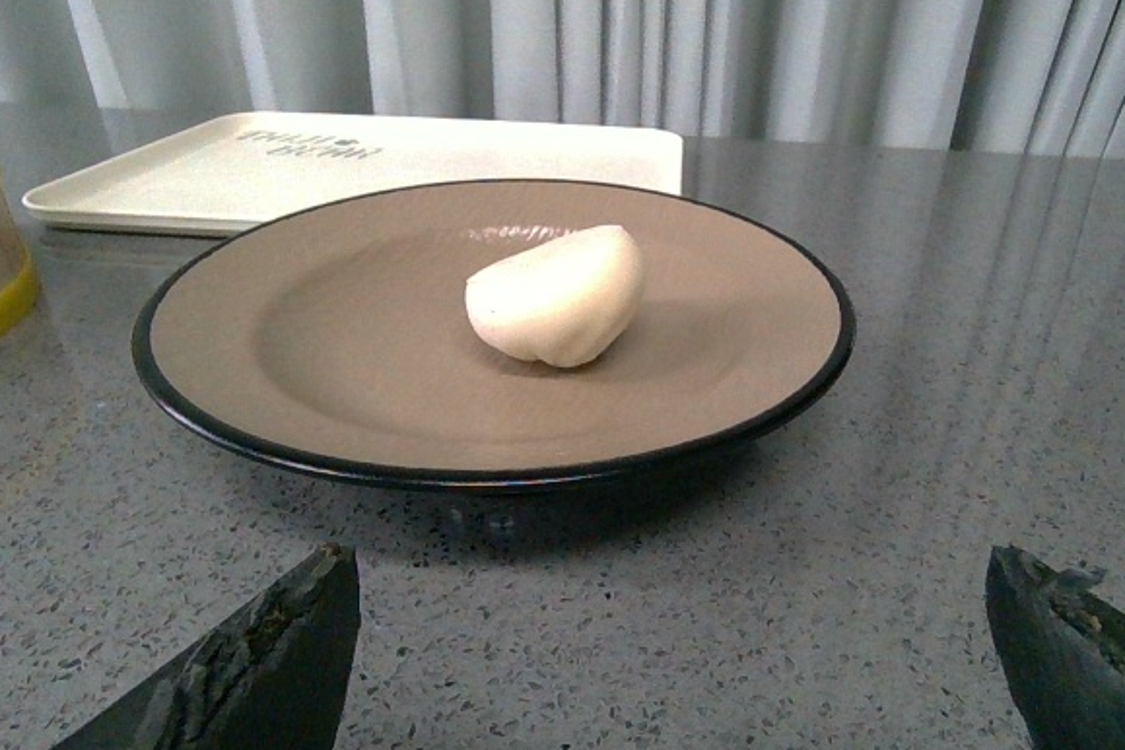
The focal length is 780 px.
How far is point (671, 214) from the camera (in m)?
0.324
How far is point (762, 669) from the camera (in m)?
0.180
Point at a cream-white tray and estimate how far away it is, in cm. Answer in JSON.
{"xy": [236, 171], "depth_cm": 55.0}
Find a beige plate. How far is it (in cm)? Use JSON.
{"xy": [313, 344], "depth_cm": 26.4}
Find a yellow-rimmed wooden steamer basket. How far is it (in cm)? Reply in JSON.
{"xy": [2, 272], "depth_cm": 32.8}
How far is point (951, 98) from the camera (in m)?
0.643
